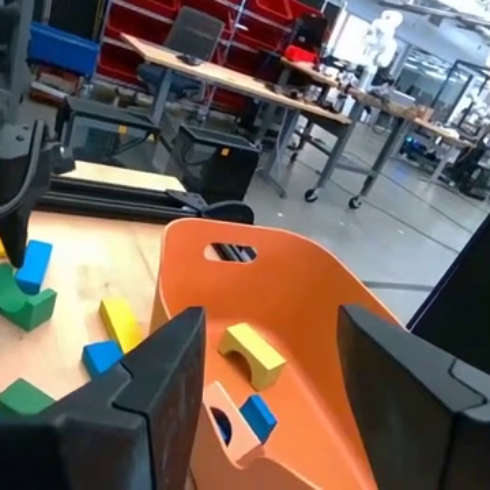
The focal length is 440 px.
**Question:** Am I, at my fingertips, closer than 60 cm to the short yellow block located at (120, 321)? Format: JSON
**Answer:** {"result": true}

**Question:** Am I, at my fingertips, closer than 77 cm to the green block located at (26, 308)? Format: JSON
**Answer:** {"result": true}

